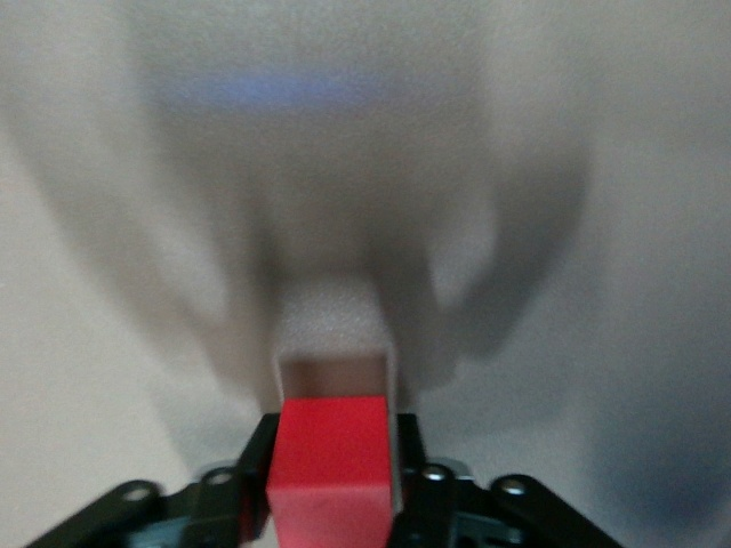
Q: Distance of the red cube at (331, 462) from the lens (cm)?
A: 12.9 cm.
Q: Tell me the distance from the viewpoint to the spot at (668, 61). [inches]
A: 4.2 in.
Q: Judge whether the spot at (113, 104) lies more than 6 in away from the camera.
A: No.
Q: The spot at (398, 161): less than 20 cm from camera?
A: Yes.
